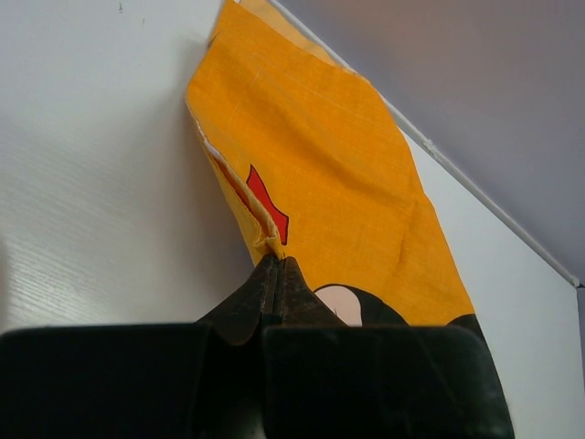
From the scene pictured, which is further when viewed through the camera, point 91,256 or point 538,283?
point 538,283

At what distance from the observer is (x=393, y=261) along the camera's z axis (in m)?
0.40

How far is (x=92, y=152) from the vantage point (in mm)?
266

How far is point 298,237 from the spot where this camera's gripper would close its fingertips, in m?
0.19

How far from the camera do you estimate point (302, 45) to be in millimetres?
436

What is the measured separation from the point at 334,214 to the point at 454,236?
0.24 m

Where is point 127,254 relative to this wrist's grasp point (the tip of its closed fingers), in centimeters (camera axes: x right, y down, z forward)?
(-11.8, 0.6, 11.3)

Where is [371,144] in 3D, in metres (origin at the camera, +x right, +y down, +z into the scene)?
(0.093, -0.098, 0.435)

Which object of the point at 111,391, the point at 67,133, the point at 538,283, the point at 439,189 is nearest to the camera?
the point at 111,391

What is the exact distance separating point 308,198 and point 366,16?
249 millimetres

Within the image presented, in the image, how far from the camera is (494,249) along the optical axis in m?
0.58

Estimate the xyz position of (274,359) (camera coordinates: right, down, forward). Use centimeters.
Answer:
(-0.2, 1.2, 3.3)

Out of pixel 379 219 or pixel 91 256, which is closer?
pixel 91 256

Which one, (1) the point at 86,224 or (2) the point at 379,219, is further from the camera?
(2) the point at 379,219

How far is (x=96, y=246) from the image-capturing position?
0.25 meters

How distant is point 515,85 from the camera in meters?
0.45

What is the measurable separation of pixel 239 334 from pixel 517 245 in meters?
0.69

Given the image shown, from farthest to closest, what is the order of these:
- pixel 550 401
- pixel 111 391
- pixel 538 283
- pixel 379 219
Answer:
pixel 538 283 → pixel 550 401 → pixel 379 219 → pixel 111 391

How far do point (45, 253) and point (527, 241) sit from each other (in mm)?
738

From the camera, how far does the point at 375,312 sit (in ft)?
1.21

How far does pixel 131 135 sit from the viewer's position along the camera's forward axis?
0.29 m

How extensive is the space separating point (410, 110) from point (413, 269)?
0.25 m

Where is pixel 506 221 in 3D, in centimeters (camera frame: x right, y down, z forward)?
(37.9, -0.5, 63.6)

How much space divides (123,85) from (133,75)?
14 millimetres

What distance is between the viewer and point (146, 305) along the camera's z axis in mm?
262

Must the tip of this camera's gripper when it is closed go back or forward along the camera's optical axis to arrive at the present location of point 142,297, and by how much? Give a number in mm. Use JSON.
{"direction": "forward", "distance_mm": 112}

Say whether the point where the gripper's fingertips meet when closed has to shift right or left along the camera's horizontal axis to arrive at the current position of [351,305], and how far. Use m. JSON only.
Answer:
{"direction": "right", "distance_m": 0.062}
